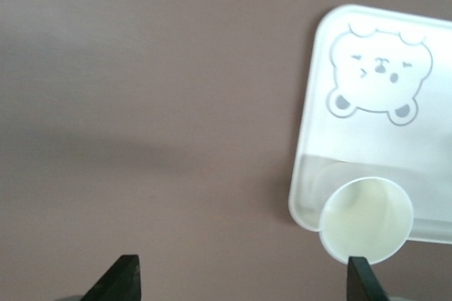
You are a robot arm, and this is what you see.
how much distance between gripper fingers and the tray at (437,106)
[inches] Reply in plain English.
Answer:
The tray at (437,106) is located 11.0 in from the end effector's fingertips.
